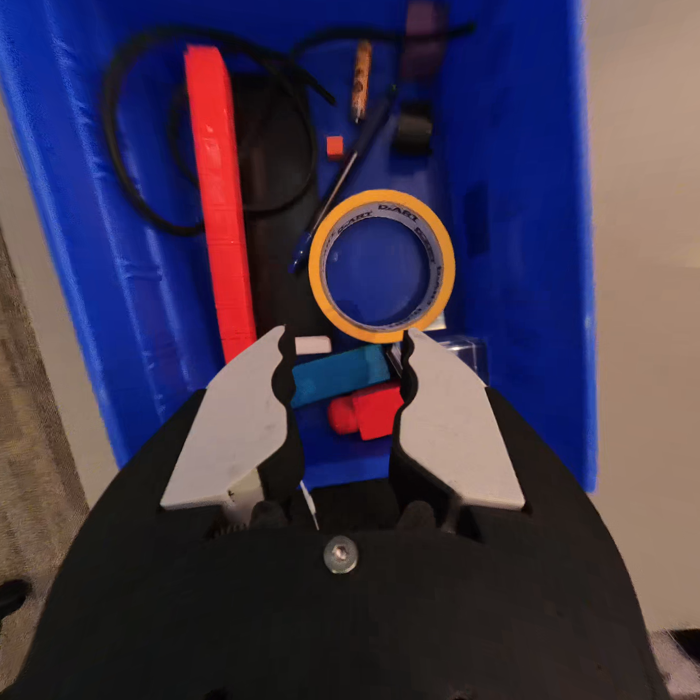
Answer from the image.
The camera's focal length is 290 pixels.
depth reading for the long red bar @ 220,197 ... 17.5 cm
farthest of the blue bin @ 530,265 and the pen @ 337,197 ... the pen
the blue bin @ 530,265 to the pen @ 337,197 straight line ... 12.6 cm
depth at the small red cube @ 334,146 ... 19.1 cm
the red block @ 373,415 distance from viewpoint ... 20.0 cm
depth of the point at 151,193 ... 16.9 cm
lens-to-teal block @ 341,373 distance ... 21.2 cm
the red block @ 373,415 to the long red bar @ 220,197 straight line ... 16.6 cm
